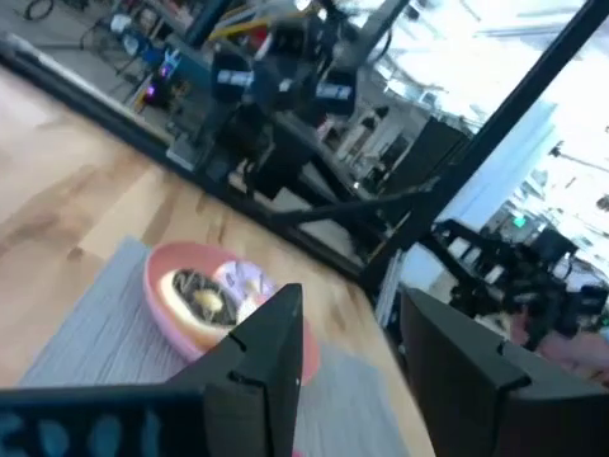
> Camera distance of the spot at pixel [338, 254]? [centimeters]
Its depth is about 86.8 cm.
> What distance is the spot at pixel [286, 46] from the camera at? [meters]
Maybe 0.542 m.
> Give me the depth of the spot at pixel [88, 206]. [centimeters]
Depth: 45.9 cm.
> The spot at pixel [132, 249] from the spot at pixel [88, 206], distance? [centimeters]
That's roughly 7.3 cm.
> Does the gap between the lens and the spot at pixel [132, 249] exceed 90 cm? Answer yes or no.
No.
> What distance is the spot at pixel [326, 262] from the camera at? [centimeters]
82.8 cm from the camera.
